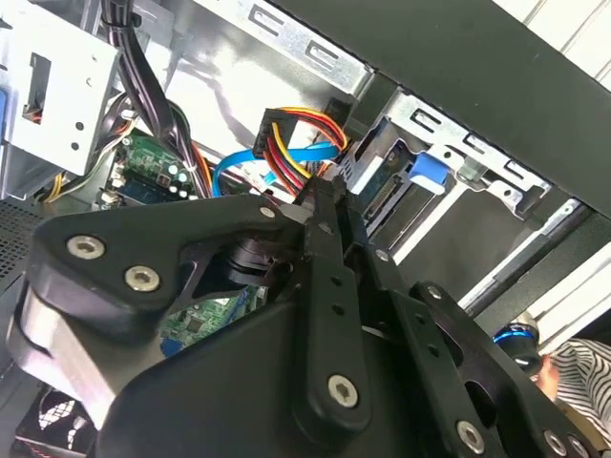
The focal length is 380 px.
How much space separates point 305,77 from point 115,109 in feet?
0.464

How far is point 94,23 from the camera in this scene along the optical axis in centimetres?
18.3

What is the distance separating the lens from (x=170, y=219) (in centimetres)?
8.8

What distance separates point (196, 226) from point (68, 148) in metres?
0.109

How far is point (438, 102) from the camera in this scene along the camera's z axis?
137mm

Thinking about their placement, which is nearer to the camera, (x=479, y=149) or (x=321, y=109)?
(x=479, y=149)

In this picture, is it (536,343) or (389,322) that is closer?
(389,322)

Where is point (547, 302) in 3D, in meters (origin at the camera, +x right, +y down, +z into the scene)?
(0.274, 0.085, 0.422)

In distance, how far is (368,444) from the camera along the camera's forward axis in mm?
64

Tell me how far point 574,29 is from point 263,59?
0.234 meters

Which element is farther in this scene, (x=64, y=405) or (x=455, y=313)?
(x=64, y=405)

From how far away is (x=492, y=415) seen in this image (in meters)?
0.091

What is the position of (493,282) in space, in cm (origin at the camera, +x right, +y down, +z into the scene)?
(9.5, 2.8, 18.9)

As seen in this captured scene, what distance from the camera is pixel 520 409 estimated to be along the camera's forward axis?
0.083 m

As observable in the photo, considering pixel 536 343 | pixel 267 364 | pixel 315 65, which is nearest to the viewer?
pixel 267 364

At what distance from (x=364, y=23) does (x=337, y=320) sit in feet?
0.325

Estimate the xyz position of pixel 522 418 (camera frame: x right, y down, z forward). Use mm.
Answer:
(48, 42, 82)

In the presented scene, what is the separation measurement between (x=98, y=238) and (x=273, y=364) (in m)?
0.041

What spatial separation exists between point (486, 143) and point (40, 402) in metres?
0.399

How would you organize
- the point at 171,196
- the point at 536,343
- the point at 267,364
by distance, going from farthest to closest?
1. the point at 536,343
2. the point at 171,196
3. the point at 267,364

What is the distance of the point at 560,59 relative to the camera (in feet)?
0.422

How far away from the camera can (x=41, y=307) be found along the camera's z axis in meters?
0.067

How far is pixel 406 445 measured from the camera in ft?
0.220
